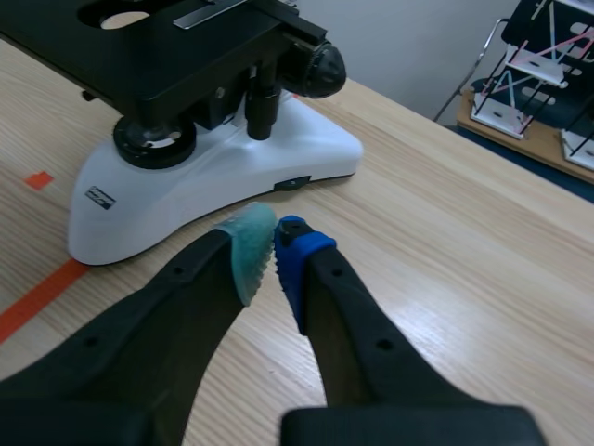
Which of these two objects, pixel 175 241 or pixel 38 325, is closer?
pixel 38 325

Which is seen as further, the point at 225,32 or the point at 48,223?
the point at 48,223

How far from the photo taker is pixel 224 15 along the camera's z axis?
0.722ft

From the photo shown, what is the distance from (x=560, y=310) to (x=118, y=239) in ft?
1.411

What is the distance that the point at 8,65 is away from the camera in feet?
1.400

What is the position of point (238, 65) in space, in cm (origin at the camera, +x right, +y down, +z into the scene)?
(-3.9, -9.2, 21.5)

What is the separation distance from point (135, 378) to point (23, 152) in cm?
39.9

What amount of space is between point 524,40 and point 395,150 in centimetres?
84.3

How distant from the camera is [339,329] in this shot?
75 millimetres

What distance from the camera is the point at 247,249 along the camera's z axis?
0.111 m

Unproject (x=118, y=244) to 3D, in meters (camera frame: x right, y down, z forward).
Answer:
(-0.147, 0.019, 0.287)

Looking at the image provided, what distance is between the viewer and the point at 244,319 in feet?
1.004

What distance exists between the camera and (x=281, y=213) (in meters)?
0.378

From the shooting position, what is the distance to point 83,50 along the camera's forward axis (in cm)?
18.0

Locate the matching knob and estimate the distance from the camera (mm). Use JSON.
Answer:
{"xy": [320, 68], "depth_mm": 293}

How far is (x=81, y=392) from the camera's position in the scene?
0.177ft

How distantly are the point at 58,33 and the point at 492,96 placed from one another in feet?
3.949

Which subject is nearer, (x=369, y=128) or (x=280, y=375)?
(x=280, y=375)
